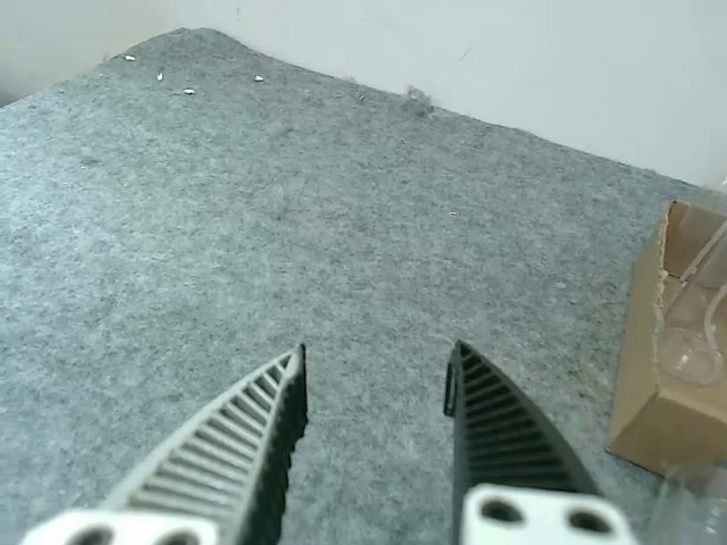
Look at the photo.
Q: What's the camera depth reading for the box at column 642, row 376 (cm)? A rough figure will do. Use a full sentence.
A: From where the picture was taken, the box at column 642, row 376 is about 23 cm away.
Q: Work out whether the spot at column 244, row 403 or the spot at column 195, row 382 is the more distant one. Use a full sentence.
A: Ranking the spot at column 244, row 403 and the spot at column 195, row 382 by depth, the farther comes out as the spot at column 195, row 382.
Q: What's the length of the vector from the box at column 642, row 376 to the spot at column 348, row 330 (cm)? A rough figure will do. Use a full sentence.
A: Measured in 3D, the distance from the box at column 642, row 376 to the spot at column 348, row 330 is 14 cm.
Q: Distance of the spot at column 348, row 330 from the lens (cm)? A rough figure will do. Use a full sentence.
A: The camera is separated from the spot at column 348, row 330 by 28 cm.
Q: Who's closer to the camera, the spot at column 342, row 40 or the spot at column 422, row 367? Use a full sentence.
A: Of the spot at column 342, row 40 and the spot at column 422, row 367, the camera is closer to the spot at column 422, row 367.
